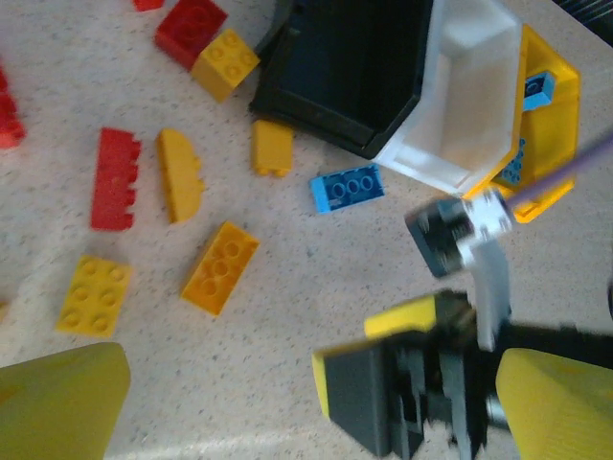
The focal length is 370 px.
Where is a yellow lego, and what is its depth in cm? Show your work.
Position in the image: (217, 270)
Endpoints: (198, 305), (241, 230)
Size in pixels = sqrt((241 - 198)**2 + (305 - 230)**2) = 86 px
Physical size ~ 6.2 cm
Distance from the camera = focal length * physical size / size in pixels = 370 * 6.2 / 86 = 26.7 cm
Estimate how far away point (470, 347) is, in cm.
17.2
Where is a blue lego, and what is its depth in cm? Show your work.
Position in the image: (343, 189)
Endpoints: (343, 171), (351, 205)
Size in pixels = sqrt((351 - 343)**2 + (205 - 171)**2) = 35 px
Physical size ~ 3.1 cm
Distance from the camera = focal length * physical size / size in pixels = 370 * 3.1 / 35 = 32.8 cm
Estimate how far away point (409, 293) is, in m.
0.388
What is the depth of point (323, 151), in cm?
34.4
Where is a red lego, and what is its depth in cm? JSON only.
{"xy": [184, 34], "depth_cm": 26.6}
